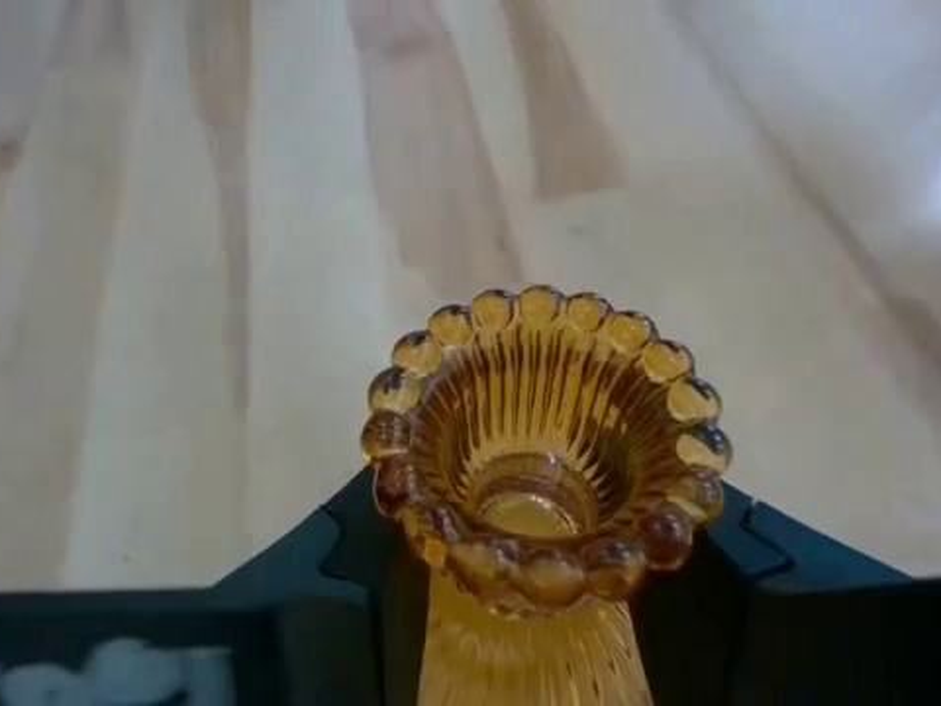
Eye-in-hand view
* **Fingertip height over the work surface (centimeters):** 5.2
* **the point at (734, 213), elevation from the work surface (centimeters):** 0.0
